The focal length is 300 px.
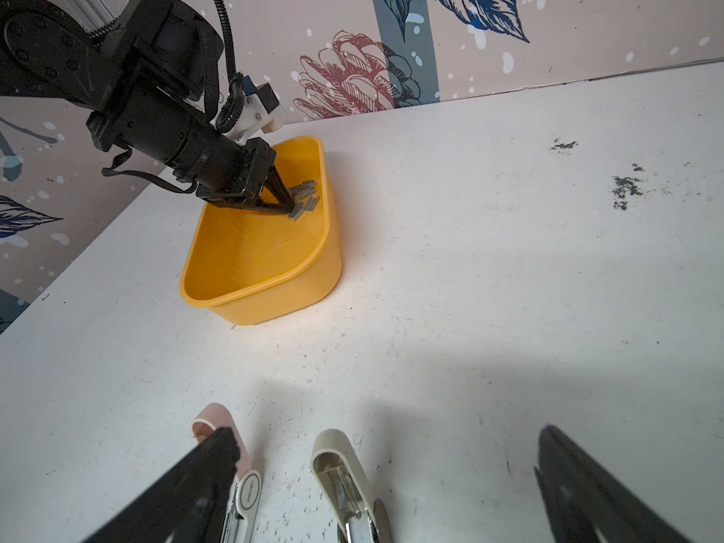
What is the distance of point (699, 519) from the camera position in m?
0.15

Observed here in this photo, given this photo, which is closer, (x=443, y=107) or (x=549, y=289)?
(x=549, y=289)

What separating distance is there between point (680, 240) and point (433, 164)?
267 mm

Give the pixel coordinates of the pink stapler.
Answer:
(244, 484)

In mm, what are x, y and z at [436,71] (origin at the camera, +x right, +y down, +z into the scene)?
(129, -321, 508)

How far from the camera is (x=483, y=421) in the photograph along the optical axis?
0.22 m

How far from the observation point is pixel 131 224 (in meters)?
0.60

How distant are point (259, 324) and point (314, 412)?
122mm

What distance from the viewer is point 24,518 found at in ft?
1.01

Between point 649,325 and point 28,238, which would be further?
point 28,238

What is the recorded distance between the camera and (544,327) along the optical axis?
239 millimetres

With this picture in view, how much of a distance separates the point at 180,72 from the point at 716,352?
47.3cm

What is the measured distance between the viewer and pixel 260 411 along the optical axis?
0.936ft

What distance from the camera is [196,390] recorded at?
12.76 inches

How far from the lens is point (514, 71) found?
465mm

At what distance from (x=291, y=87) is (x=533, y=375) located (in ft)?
2.12

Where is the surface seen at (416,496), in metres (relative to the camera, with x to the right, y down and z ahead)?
(0.038, 0.144, 0.208)
